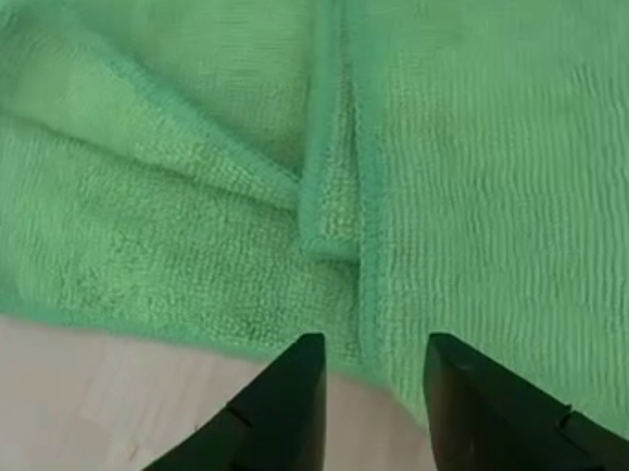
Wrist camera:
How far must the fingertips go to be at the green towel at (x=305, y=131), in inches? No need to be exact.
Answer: 3
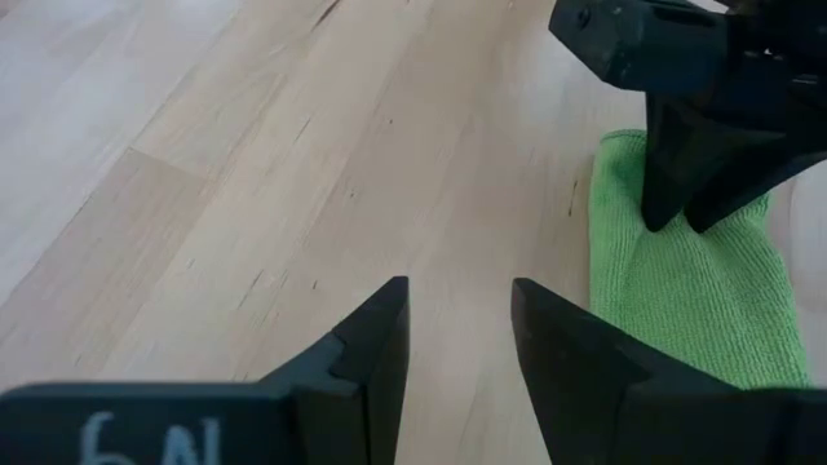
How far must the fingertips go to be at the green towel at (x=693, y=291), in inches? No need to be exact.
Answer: 6
